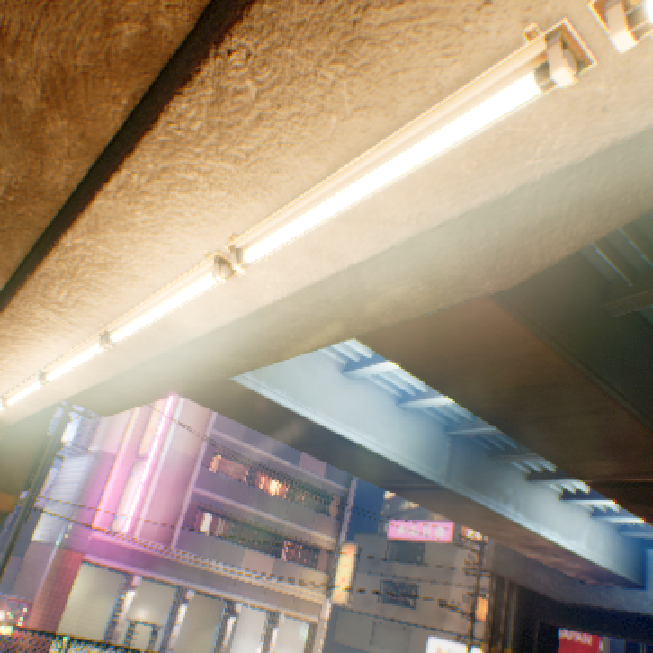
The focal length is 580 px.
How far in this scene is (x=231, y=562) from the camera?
28211 mm

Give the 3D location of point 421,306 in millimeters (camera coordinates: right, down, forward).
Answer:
(847, -147, 5321)

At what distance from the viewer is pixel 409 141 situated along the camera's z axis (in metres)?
2.87

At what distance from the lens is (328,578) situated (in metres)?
31.9

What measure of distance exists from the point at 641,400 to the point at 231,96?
7806 mm

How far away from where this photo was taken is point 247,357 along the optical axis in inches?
283

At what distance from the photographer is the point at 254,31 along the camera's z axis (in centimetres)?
256

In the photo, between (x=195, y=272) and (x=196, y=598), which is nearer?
(x=195, y=272)

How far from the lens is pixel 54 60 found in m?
3.74

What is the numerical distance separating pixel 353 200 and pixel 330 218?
0.35m

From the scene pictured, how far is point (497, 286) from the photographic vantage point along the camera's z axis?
482cm

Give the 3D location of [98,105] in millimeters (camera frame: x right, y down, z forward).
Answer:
(-1560, -1475, 4001)

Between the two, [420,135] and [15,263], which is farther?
[15,263]

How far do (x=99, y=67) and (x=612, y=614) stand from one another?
23.4 meters

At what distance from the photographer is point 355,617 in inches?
1656

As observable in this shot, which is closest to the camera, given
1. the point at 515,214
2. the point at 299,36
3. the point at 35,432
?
the point at 299,36

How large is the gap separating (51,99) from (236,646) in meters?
38.3

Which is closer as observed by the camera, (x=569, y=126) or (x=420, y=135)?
(x=569, y=126)

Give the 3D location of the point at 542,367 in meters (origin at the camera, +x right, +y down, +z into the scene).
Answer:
(2.75, 0.58, 7.56)

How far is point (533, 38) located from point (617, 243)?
6.19 metres

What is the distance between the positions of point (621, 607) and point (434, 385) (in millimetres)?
15531

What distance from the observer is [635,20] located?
2.10 meters

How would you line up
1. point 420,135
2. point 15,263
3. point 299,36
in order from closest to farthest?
1. point 299,36
2. point 420,135
3. point 15,263
